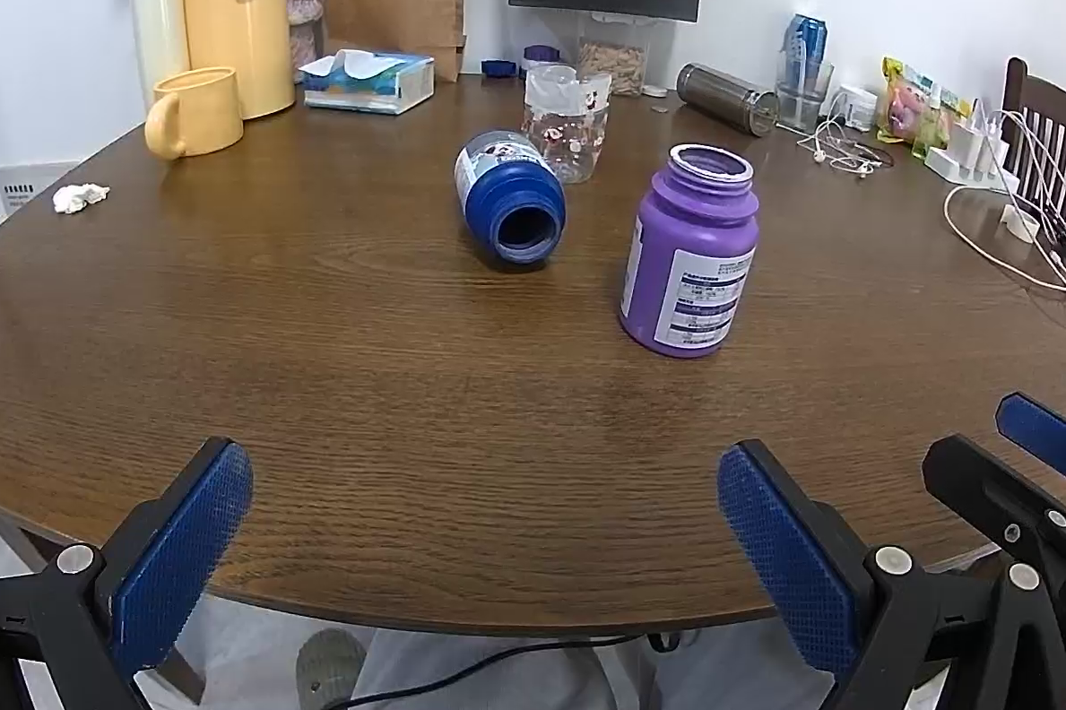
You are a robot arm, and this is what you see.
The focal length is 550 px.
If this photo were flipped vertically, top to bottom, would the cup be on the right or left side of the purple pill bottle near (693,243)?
left
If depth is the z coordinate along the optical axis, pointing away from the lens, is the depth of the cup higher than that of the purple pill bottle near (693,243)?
yes
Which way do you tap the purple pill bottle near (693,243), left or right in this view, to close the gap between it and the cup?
left
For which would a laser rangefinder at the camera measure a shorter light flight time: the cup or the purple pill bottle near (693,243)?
the purple pill bottle
